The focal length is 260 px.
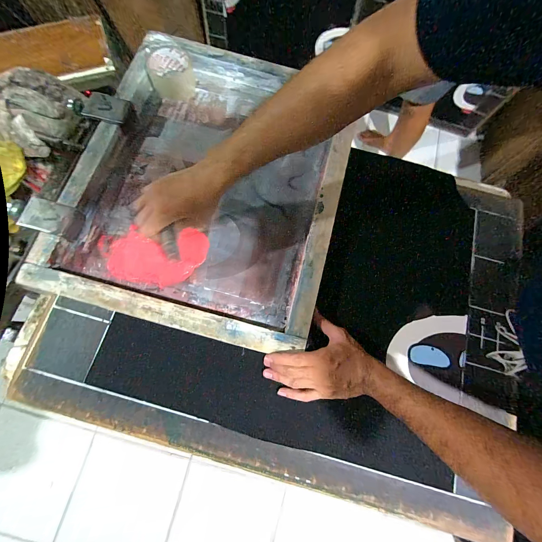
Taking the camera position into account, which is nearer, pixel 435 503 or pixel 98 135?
pixel 435 503

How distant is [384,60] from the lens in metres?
0.257

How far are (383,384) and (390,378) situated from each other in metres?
0.013

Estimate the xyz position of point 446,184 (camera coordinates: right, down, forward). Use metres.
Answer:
(0.369, -0.182, 0.554)

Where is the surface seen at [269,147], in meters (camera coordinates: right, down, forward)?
(-0.002, -0.156, 0.334)

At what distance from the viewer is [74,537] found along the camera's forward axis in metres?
1.014

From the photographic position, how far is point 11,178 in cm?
47.6

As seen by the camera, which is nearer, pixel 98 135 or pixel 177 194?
pixel 177 194

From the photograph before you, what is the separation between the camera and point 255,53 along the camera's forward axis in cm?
155.2

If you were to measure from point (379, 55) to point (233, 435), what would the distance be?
0.515 meters

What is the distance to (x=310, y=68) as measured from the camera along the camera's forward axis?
0.919ft

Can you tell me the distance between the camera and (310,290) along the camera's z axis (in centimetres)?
43.5

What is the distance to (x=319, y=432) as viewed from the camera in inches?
16.49

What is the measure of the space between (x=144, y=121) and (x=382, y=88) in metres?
0.452

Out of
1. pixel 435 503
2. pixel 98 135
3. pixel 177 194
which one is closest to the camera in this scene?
pixel 177 194

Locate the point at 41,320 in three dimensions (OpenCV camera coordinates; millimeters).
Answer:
(-382, 82, 439)

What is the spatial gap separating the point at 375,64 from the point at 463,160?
1.648 metres

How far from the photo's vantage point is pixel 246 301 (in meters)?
0.459

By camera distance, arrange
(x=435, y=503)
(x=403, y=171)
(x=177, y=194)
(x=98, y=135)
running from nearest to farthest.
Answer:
(x=177, y=194) < (x=435, y=503) < (x=98, y=135) < (x=403, y=171)

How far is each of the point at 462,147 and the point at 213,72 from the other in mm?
1516

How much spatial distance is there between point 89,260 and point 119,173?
0.173 metres

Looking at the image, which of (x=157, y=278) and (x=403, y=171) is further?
(x=403, y=171)

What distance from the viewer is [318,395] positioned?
404mm
